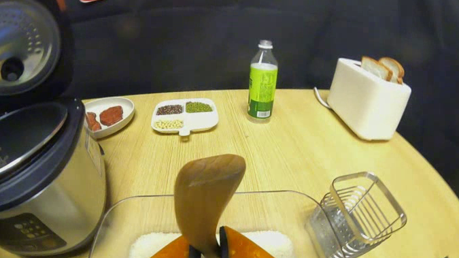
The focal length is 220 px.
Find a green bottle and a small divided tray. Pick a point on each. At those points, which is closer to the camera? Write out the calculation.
Green bottle: pixel (264, 63), depth ≈ 41.1 cm
Small divided tray: pixel (197, 121), depth ≈ 48.1 cm
Compare the depths: 41.1 < 48.1
Closer: green bottle
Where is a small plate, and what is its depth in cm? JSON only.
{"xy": [100, 104], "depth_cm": 57.9}
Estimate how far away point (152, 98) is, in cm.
64.1
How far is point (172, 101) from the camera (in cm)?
57.2
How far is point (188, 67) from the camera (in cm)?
65.6
